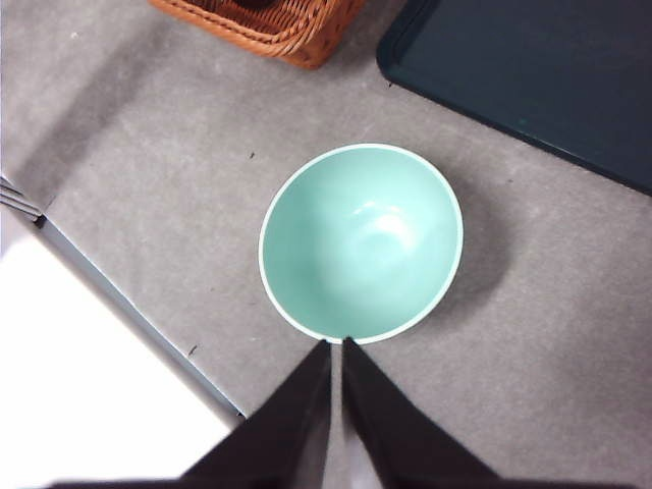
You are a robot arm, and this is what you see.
d_depth(the spot at pixel <22, 282>, the empty teal bowl near <360, 240>) - 10.1 cm
camera range to the spot at pixel <348, 127> - 35.1 cm
the spot at pixel <538, 281> depth estimate - 27.4 cm
depth reading for the spot at pixel <611, 151> - 27.8 cm
sensor-to-spot at pixel <393, 206> distance - 30.6 cm
the spot at pixel <222, 122> distance to camera - 39.5 cm
